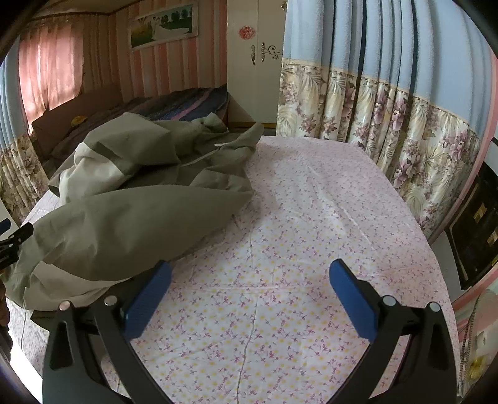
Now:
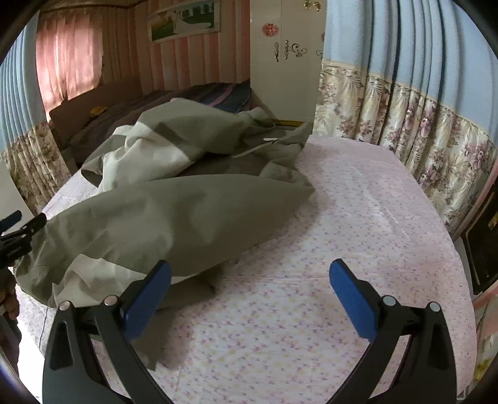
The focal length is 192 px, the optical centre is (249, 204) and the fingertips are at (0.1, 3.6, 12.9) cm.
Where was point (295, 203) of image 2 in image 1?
[230, 210]
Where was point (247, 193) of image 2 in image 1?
[170, 204]
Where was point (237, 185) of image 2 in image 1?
[161, 196]
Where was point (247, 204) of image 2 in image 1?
[169, 214]
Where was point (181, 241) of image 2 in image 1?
[105, 250]
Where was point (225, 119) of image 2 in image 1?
[155, 133]
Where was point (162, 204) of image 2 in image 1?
[95, 216]
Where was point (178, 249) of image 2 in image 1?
[103, 256]
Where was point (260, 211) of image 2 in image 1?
[182, 221]
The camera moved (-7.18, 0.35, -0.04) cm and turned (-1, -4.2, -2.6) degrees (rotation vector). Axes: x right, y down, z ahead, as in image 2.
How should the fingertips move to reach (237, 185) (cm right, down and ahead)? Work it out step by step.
Match in image 1: (161, 196)
Lens distortion: too large to triangulate
Depth ≈ 21.1 cm
Right of the camera = (x − centre x) × depth / focal length = (237 − 249) × 21.1 / 192 = -1.3 cm
Down from the camera = (y − centre y) × depth / focal length = (185 − 204) × 21.1 / 192 = -2.1 cm
Offset = (right, down, depth) − fingertips = (-1.3, -2.1, 21.1) − (0.1, 3.6, 12.9) = (-1.4, -5.7, 8.2) cm
Would the fingertips close on that exact spot? no
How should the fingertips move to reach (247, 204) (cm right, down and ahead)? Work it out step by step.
Match in image 1: (169, 214)
Lens distortion: too large to triangulate
Depth ≈ 20.4 cm
Right of the camera = (x − centre x) × depth / focal length = (247 − 249) × 20.4 / 192 = -0.2 cm
Down from the camera = (y − centre y) × depth / focal length = (204 − 204) × 20.4 / 192 = 0.0 cm
Offset = (right, down, depth) − fingertips = (-0.2, 0.0, 20.4) − (0.1, 3.6, 12.9) = (-0.3, -3.6, 7.5) cm
Would the fingertips close on that exact spot? no
